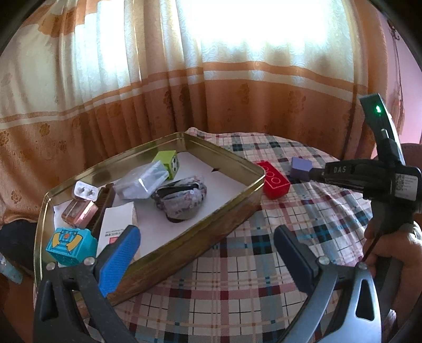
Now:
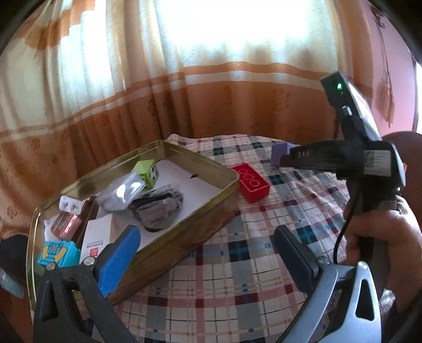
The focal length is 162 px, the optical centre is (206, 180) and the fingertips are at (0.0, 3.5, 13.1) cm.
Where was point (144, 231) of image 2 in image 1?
[167, 222]
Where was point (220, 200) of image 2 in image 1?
[247, 195]
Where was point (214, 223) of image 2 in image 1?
[239, 217]
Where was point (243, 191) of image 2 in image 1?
[265, 187]
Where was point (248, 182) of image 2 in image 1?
[270, 179]
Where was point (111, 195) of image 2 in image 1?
[133, 183]
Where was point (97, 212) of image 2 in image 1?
[113, 200]
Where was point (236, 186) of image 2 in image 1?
[262, 182]
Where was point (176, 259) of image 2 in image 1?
[201, 250]
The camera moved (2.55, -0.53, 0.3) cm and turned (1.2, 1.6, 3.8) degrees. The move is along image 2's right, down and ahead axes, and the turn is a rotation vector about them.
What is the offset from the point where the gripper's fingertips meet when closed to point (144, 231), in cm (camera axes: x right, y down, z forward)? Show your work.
In image 1: (167, 222)
Lens distortion: too large to triangulate
Depth ≈ 17.7 cm
Right of the camera ≈ -7.4 cm
Down from the camera ≈ 6.0 cm
From the fingertips = (right, down, depth) - fingertips = (-7.4, 6.0, 17.7) - (0.0, 3.5, 13.1) = (-7.4, 2.5, 4.6) cm
Between the fingers? no
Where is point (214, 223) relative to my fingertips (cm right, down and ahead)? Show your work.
In image 1: (239, 217)
Lens distortion: small
Corrected for the turn = (239, 217) rotated by (-1.2, -1.6, -3.8) degrees = (237, 218)
Disparity in x = 237 - 214 = 23 px
Pixels from centre = 237 - 206 = 31 px
Depth = (focal length × move right - pixels from centre × move ahead) / disparity = (162 × 2.55 - 31 × 0.3) / 23 = (413.1 - 9.3) / 23 = 403.8 / 23 = 17.6 cm
Right of the camera = (x - centre x) × depth / focal length = (214 - 206) × 17.6 / 162 = 0.9 cm
Down from the camera = (y - centre y) × depth / focal length = (223 - 180) × 17.6 / 162 = 4.7 cm
From the fingertips = (right, down, depth) - fingertips = (0.9, 4.7, 17.6) - (0.0, 3.5, 13.1) = (0.9, 1.2, 4.5) cm
Between the fingers? no
